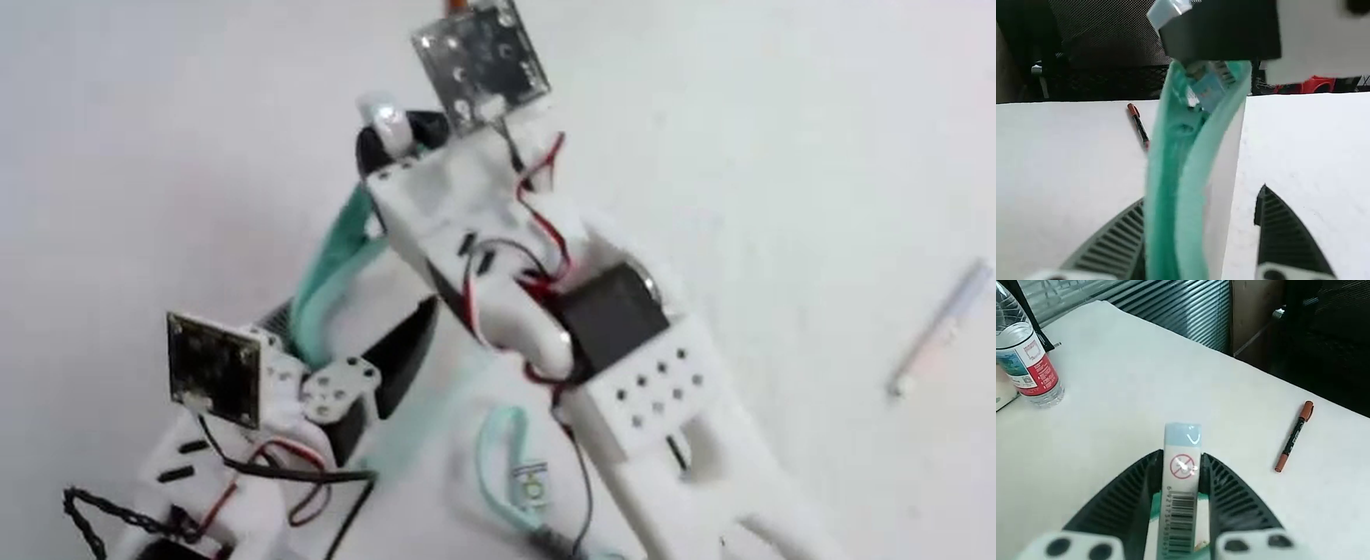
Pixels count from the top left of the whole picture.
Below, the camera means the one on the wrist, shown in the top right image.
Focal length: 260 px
Question: Find how much deeper the point at (1118, 49) is than the point at (1077, 135) in this image.
(1) 15.8 centimetres
(2) 33.7 centimetres
Answer: (2) 33.7 centimetres

Question: What's the z-distance of the point at (1009, 200) from the camera?
(1) 31.0 centimetres
(2) 56.9 centimetres
Answer: (1) 31.0 centimetres

Question: Any idea how far the point at (1009, 200) is from the point at (1250, 197)?
(1) 29.3 centimetres
(2) 63.6 centimetres
Answer: (1) 29.3 centimetres

Question: Compute the depth of the point at (1007, 27) in camera coordinates.
(1) 282.5 centimetres
(2) 91.2 centimetres
(3) 132.9 centimetres
(4) 193.8 centimetres
Answer: (3) 132.9 centimetres

